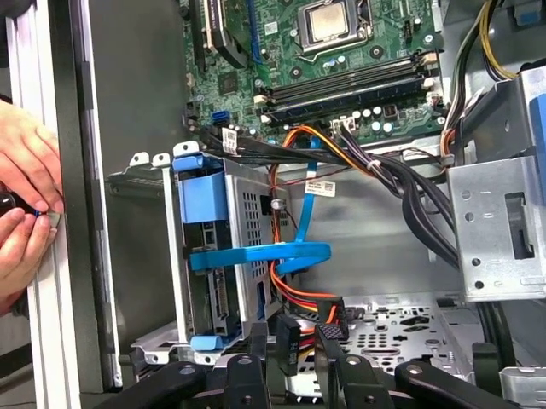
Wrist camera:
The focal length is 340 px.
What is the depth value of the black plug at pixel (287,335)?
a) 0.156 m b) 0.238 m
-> a) 0.156 m
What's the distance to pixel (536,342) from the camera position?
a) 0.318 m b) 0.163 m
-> b) 0.163 m
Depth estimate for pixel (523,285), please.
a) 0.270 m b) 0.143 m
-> b) 0.143 m
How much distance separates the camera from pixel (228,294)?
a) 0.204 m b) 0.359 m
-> a) 0.204 m
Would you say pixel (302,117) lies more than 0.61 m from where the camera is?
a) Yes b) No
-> b) No
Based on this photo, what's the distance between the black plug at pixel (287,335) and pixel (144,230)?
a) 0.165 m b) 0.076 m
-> a) 0.165 m
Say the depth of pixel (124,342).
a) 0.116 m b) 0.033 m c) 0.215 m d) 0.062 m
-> c) 0.215 m
